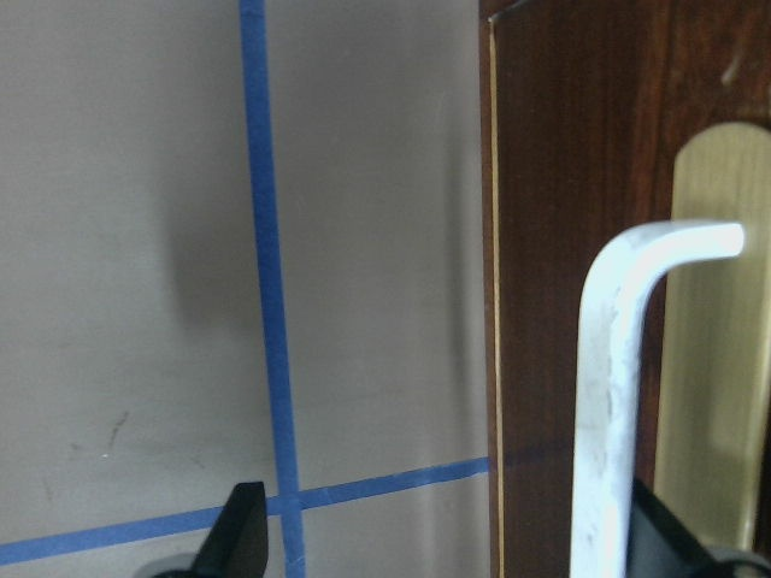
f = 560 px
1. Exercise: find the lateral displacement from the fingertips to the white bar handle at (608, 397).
right: 0.038 metres
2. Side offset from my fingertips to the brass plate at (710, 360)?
right: 0.068 metres
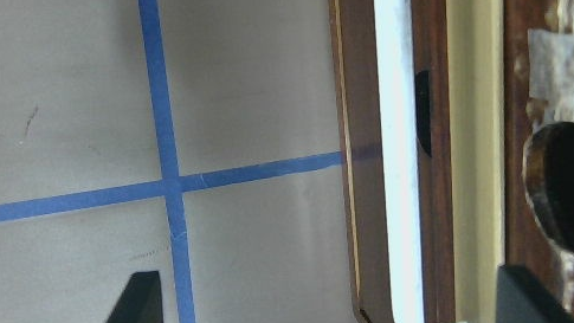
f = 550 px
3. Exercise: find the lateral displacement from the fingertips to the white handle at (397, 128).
right: 0.025 metres
